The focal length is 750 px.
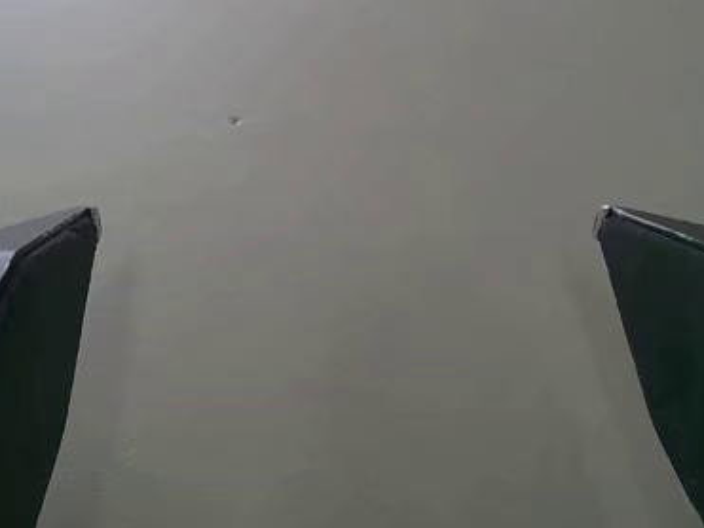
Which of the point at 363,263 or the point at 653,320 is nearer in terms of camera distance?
the point at 653,320

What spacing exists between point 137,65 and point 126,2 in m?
0.032

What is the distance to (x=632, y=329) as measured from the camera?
97 millimetres

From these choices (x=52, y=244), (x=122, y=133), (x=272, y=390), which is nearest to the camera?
(x=52, y=244)

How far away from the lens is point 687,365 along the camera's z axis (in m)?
0.087

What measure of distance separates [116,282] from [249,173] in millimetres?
37

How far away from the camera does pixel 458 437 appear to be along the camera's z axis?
10.8cm

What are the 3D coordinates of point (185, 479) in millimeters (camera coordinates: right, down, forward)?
(-22, 29, 101)

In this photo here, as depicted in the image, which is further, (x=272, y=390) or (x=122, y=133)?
(x=122, y=133)

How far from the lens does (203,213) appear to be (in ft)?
0.453

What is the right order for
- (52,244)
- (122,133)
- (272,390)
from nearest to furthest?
(52,244), (272,390), (122,133)

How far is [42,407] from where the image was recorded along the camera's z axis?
78 millimetres

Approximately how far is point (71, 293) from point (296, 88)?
0.311ft

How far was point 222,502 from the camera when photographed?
0.100m

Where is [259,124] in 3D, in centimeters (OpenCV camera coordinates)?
(-2.0, -3.0, 15.9)

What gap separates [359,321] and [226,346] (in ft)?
0.070

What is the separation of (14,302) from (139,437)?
39mm

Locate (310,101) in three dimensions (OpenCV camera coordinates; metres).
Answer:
(-0.009, -0.037, 0.167)

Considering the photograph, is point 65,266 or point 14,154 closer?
point 65,266

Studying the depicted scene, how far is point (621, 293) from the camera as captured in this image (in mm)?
99

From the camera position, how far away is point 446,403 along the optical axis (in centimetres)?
11.1

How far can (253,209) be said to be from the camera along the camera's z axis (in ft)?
0.459

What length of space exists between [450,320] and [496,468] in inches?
0.97
